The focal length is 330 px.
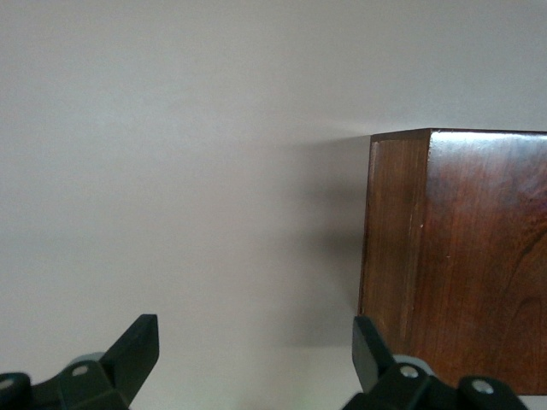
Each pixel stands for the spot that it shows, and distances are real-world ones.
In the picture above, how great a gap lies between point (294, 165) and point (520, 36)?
444 mm

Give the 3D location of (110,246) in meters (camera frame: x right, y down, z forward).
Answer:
(-0.300, 0.069, 0.598)

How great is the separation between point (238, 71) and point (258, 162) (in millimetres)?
157

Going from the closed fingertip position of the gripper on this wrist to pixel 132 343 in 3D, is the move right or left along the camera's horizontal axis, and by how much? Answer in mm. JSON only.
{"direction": "left", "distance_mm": 43}

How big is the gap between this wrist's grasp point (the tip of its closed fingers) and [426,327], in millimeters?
332

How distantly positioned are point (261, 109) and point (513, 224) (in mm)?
402

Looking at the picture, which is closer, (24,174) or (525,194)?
(525,194)

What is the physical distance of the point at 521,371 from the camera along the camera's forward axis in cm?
43.2

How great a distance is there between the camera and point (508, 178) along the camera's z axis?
15.20 inches

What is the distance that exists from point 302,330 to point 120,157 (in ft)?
1.516

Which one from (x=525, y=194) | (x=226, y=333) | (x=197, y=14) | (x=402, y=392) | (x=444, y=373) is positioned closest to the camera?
(x=402, y=392)

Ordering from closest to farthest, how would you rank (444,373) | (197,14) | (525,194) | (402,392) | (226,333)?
(402,392), (525,194), (444,373), (197,14), (226,333)

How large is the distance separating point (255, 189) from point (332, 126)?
0.174 m

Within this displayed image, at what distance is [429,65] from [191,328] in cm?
64.2

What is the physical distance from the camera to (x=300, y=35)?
0.549 metres

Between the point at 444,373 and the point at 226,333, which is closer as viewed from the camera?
the point at 444,373

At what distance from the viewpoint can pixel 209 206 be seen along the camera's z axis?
0.593 metres

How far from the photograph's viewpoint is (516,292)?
412 mm

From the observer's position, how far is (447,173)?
38.2 centimetres

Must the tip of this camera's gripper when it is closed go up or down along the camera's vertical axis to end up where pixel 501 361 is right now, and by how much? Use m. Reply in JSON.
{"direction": "down", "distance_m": 0.138}

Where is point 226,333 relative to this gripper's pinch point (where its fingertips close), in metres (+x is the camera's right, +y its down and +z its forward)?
(-0.086, 0.179, 0.473)

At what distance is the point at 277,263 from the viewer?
616 millimetres

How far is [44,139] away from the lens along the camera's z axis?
0.561 meters

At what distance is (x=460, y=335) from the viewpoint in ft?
1.374

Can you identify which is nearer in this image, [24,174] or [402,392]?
[402,392]

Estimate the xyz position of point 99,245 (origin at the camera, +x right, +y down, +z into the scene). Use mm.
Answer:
(-320, 67, 597)

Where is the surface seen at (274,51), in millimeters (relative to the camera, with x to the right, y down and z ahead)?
(-2, -263, 552)
